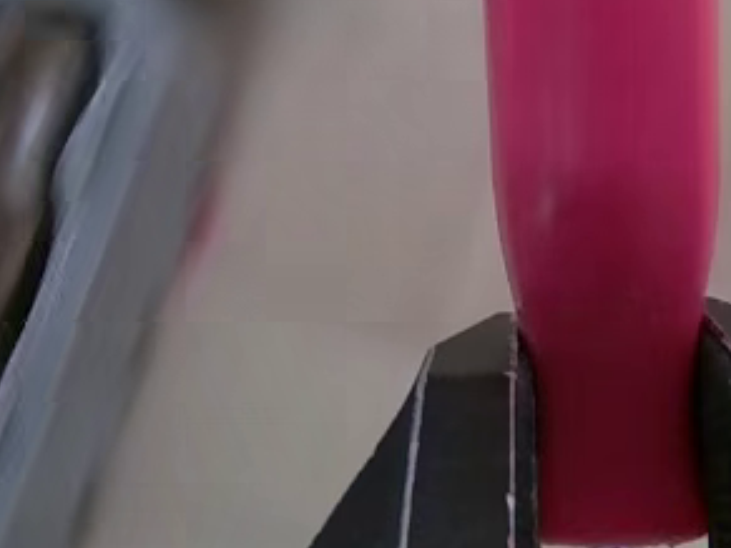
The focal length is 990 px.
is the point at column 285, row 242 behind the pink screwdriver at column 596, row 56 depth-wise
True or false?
true
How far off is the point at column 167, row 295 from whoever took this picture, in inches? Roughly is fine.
Depth: 5 inches.
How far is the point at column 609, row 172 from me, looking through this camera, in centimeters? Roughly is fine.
Depth: 8 centimeters.
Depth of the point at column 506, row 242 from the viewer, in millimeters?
I'd estimate 87 millimeters.
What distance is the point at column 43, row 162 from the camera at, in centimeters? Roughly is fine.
The depth is 13 centimeters.
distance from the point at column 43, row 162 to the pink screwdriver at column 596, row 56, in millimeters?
Estimated: 79 millimeters.
